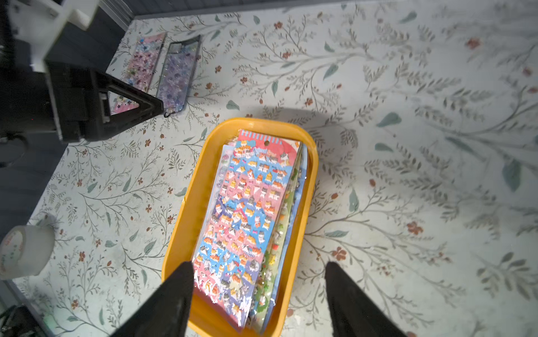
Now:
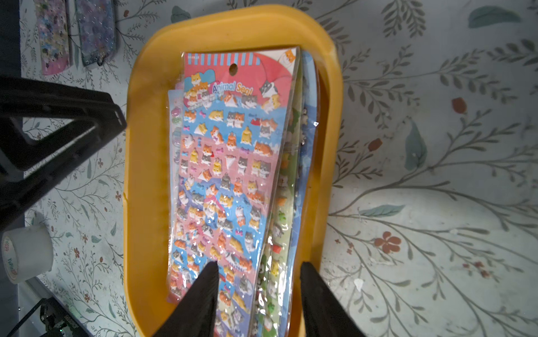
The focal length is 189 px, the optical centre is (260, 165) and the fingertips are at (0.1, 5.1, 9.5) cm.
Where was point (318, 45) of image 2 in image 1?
[309, 143]
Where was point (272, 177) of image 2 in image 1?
[280, 200]
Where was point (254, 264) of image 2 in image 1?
[262, 250]
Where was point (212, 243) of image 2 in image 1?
[233, 239]
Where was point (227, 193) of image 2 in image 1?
[251, 207]
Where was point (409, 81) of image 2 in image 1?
[351, 167]
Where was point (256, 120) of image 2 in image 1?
[275, 169]
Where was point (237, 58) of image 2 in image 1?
[270, 139]
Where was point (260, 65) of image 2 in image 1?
[281, 144]
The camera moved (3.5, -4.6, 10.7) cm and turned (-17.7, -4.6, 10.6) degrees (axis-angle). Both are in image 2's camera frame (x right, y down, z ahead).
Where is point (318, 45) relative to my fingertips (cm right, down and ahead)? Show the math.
In image 1: (309, 143)
Lens distortion: small, but non-square pixels can throw off triangulation
Depth by eye ≈ 9.2 cm
Right of the camera ≈ 2.8 cm
Down from the camera ≈ -5.4 cm
From the fingertips = (right, down, depth) - fingertips = (2.8, -5.4, 9.2) - (0.1, 5.1, 9.5) = (2.7, -10.5, -0.3) cm
Between the fingers? no
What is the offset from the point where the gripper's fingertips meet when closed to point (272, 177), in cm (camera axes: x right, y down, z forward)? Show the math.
In image 1: (280, 200)
Lens distortion: small
Corrected for the turn = (280, 200) rotated by (17.7, 4.6, -10.6) degrees = (296, 136)
Shift in y = 136 - 177 = -41 px
Pixels from centre = 136 - 165 = -29 px
Depth = (focal length · move down - pixels from centre · move ahead) / shift = (189 · (-4.6) - (-29) · 10.7) / (-41) = (-869.4 - (-310.3)) / (-41) = -559.1 / (-41) = 13.6 cm
Right of the camera = (x - centre x) · depth / focal length = (272 - 260) · 13.6 / 189 = 0.9 cm
Down from the camera = (y - centre y) · depth / focal length = (177 - 165) · 13.6 / 189 = 0.9 cm
From the fingertips = (right, down, depth) - fingertips = (0.9, 0.9, 13.6) - (0.1, 5.1, 9.5) = (0.8, -4.2, 4.1) cm
Between the fingers? no
